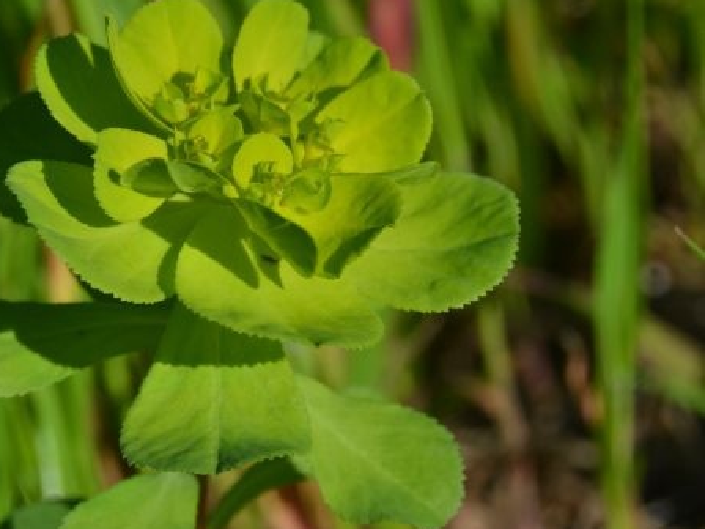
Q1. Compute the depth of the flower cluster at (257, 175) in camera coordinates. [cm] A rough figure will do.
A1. around 23 cm

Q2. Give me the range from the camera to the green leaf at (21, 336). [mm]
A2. around 242 mm

